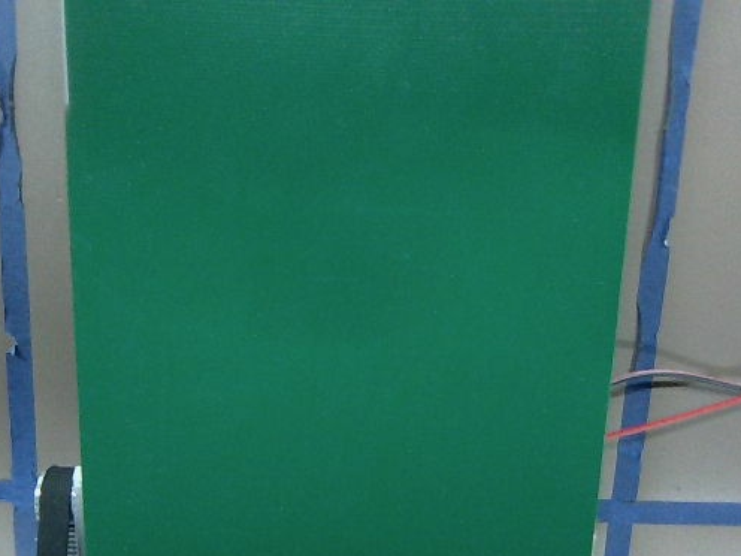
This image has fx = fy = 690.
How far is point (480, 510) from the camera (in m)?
0.203
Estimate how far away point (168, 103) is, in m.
0.179
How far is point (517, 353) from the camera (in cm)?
19.3
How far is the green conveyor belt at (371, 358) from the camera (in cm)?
19.1
